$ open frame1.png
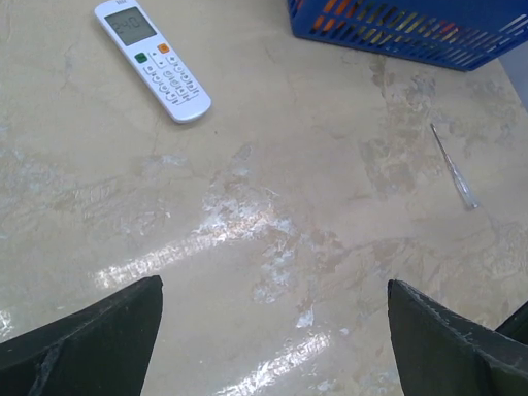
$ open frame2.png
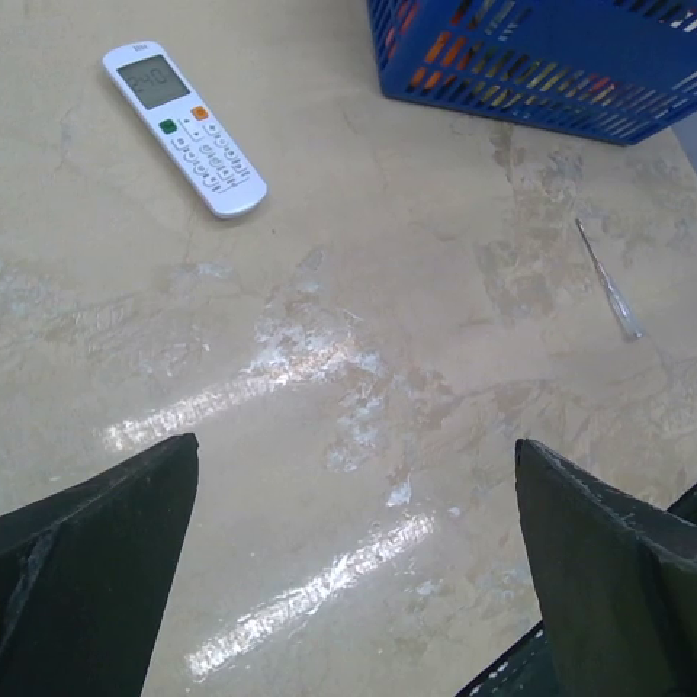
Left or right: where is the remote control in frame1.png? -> left
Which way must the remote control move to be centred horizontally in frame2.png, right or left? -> right
